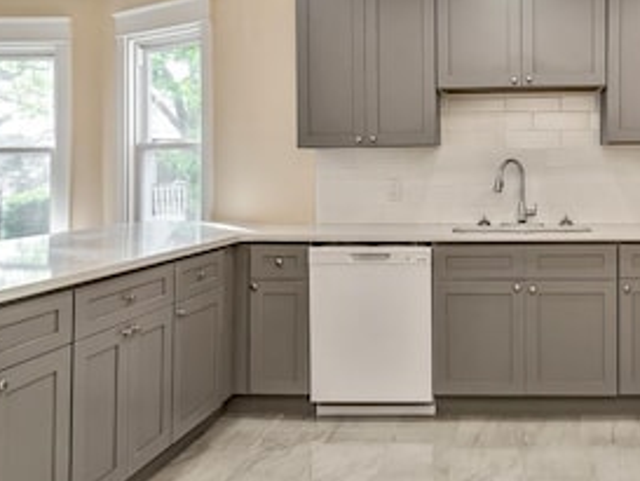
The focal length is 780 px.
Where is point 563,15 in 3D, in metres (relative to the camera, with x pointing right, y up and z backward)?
(1.27, 1.18, -3.86)

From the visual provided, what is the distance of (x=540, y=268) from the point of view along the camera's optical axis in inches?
145

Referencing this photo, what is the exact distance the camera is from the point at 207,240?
12.1 ft

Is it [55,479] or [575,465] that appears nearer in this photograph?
[55,479]

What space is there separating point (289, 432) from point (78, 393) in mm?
1353

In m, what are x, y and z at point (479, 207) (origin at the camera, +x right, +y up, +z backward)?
(0.90, 0.19, -4.28)

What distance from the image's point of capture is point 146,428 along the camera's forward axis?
3119 millimetres

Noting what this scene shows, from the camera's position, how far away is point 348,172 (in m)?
4.44

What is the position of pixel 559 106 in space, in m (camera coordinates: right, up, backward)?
(1.33, 0.74, -4.14)

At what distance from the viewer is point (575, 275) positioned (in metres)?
3.65

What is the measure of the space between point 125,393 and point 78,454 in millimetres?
336

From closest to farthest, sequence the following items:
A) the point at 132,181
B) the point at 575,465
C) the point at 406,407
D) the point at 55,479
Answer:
the point at 55,479 → the point at 575,465 → the point at 406,407 → the point at 132,181

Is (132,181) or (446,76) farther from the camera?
(132,181)

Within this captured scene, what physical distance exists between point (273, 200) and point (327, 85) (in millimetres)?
788

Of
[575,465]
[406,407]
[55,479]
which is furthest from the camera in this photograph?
[406,407]

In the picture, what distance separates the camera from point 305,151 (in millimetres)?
4485

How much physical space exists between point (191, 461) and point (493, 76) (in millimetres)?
2330

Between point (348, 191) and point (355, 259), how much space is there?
2.30 ft

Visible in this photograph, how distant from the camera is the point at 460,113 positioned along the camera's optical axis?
14.0 feet

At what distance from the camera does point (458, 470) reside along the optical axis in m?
3.16

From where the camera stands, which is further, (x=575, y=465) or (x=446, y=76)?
(x=446, y=76)

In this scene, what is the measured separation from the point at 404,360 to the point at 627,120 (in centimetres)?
169

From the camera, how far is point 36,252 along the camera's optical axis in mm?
3148
